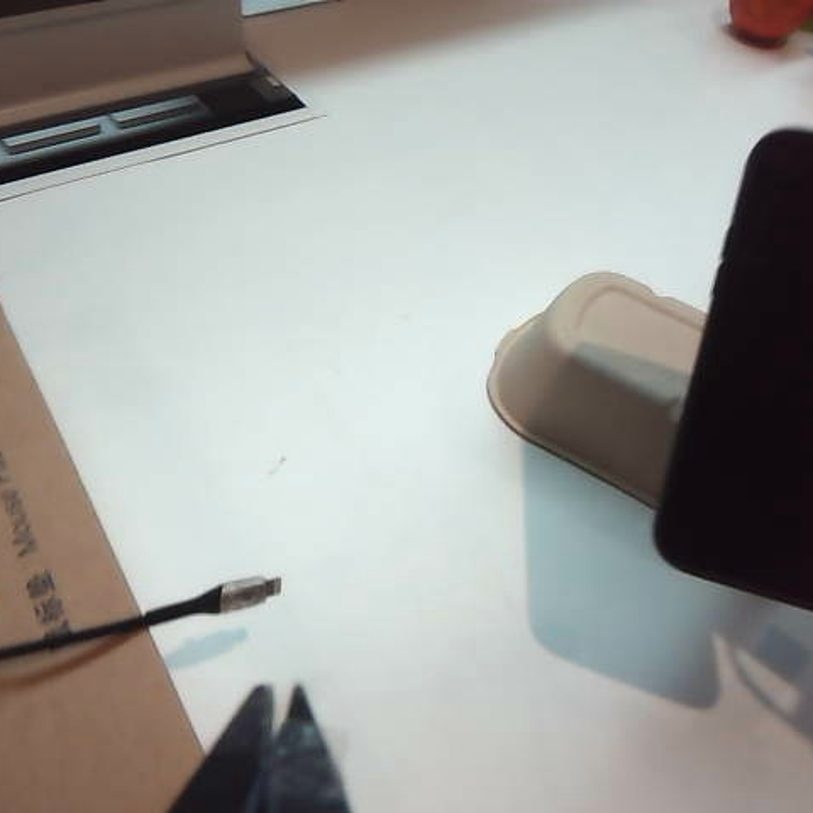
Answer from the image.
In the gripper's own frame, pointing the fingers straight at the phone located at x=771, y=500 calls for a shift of 5.9 inches to the right and 3.0 inches down.
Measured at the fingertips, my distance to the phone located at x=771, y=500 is 8.9 inches.
